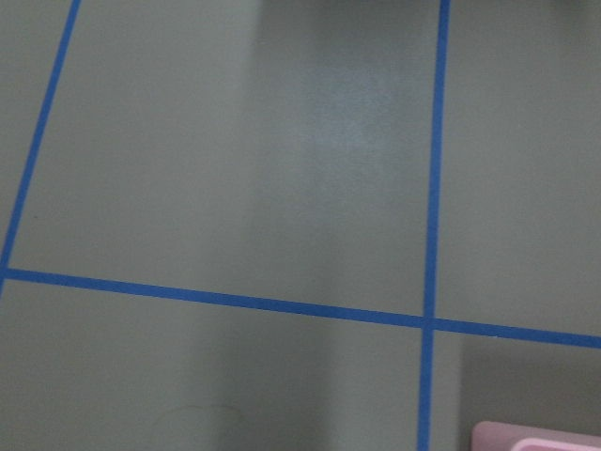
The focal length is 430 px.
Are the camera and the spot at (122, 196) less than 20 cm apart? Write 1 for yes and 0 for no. 0
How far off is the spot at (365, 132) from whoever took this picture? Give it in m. 0.426 m.
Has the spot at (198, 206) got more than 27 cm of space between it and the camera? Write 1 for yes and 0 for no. 1
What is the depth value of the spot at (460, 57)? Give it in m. 0.438 m.
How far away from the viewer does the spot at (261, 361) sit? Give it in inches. 15.1 in.
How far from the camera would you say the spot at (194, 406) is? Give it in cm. 37.7 cm.
